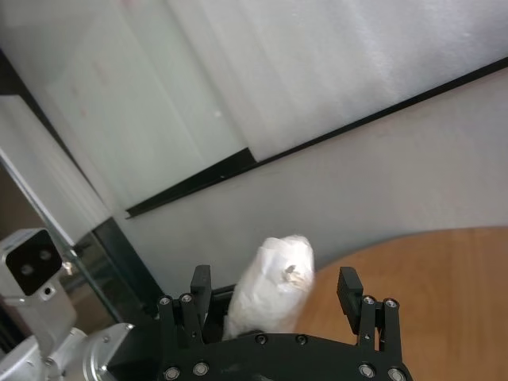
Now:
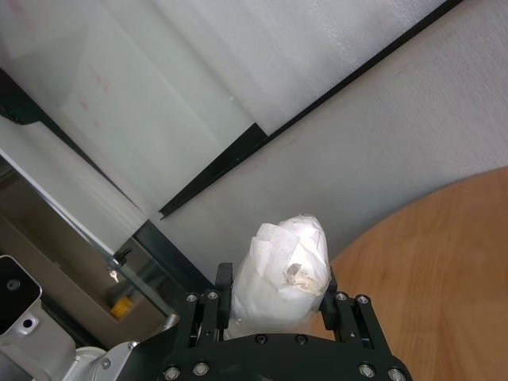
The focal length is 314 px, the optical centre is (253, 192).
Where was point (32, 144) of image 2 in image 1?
[7, 116]
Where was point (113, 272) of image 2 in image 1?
[68, 263]
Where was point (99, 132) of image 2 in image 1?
[83, 121]
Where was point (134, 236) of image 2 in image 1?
[93, 231]
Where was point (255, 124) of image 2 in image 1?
[247, 149]
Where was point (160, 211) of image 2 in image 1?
[127, 210]
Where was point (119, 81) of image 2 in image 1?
[120, 79]
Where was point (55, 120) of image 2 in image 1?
[37, 98]
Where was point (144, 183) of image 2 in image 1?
[117, 180]
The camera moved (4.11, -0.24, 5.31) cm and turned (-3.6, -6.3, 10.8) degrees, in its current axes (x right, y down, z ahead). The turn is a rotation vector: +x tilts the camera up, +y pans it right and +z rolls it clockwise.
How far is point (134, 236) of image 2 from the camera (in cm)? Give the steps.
In image 1: (93, 231)
Lens distortion: small
Corrected for the turn = (93, 231) rotated by (3.6, 6.3, -10.8) degrees = (143, 234)
Parallax in x = 143 - 134 = 9 px, too small to triangulate
Depth by eye ~ 235.3 cm
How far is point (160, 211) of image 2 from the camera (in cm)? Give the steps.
In image 1: (127, 210)
Lens distortion: small
Corrected for the turn = (127, 210) rotated by (3.6, 6.3, -10.8) degrees = (169, 209)
Parallax in x = 169 - 160 = 9 px, too small to triangulate
Depth by eye ~ 196.0 cm
